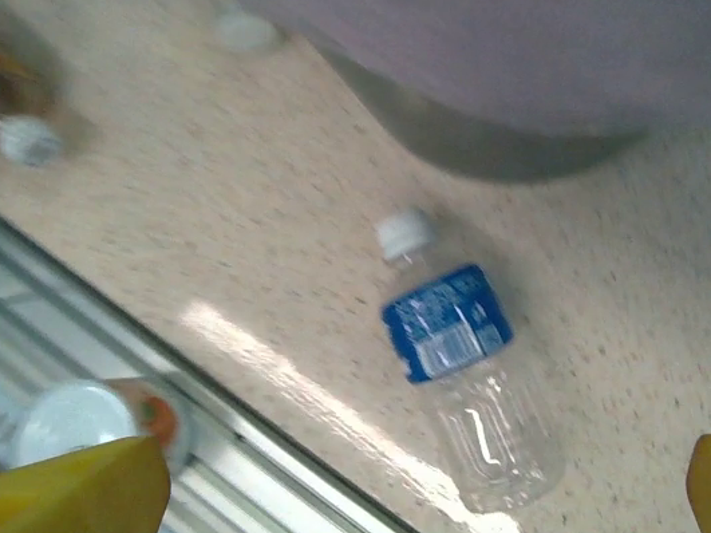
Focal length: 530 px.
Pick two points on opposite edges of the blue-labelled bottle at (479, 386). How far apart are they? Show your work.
Actual size ≈ 17.4 cm
Opposite edges: (402, 213), (531, 500)
Size in pixels = √((531 - 402)² + (500 - 213)²) = 315 px
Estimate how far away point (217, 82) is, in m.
0.358
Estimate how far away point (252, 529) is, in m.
0.330
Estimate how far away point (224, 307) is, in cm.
34.5
